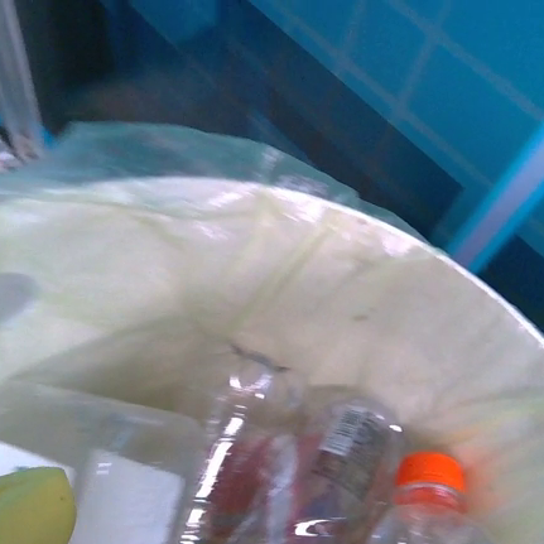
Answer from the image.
Q: Which vertical line of a 3x3 composition grid lies closer to the orange cap at pixel (427,473): right or left?
A: right
B: left
A: A: right
Q: Would turning the camera left swing it away from or toward the orange cap at pixel (427,473)?
A: toward
B: away from
A: B: away from
